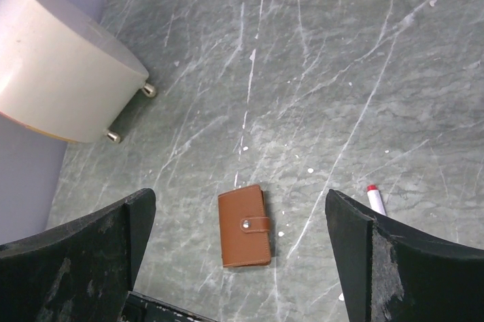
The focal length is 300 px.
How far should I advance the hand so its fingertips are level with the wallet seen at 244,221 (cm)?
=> approx. 11.8 centimeters
